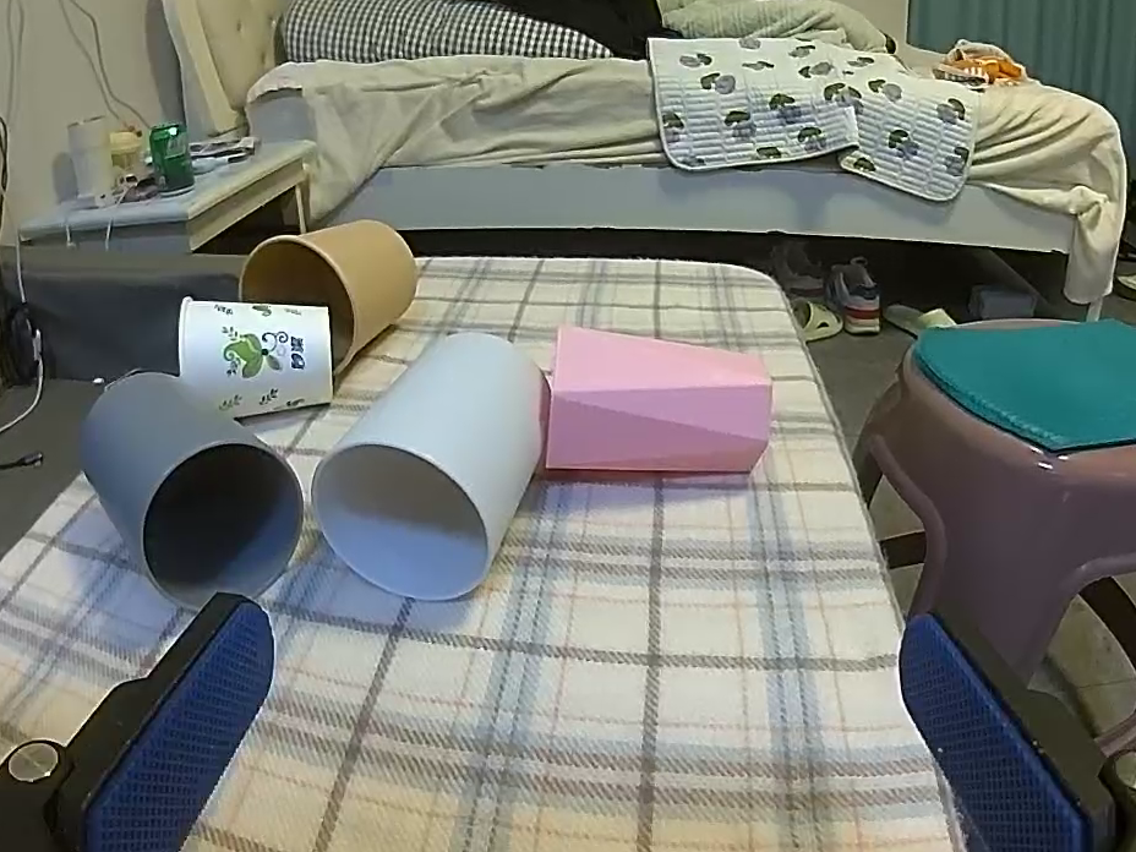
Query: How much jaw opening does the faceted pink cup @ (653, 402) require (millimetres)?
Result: About 59 millimetres.
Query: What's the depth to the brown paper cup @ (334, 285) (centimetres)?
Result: About 43.3 centimetres.
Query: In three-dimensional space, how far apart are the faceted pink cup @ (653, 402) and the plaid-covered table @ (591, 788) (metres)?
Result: About 0.163 metres.
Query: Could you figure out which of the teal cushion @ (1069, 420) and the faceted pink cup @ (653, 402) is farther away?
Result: The teal cushion.
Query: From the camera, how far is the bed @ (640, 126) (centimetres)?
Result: About 145.8 centimetres.
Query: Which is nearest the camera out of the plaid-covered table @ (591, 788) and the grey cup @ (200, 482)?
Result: The plaid-covered table.
